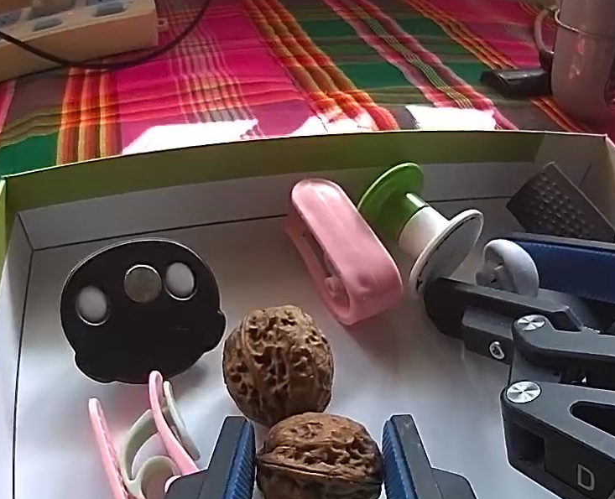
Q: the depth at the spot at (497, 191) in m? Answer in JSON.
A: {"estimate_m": 0.207}
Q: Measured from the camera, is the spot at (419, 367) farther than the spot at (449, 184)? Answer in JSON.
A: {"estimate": false}
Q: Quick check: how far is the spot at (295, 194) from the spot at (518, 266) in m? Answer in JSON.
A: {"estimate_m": 0.074}
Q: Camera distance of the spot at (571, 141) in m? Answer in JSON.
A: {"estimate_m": 0.197}
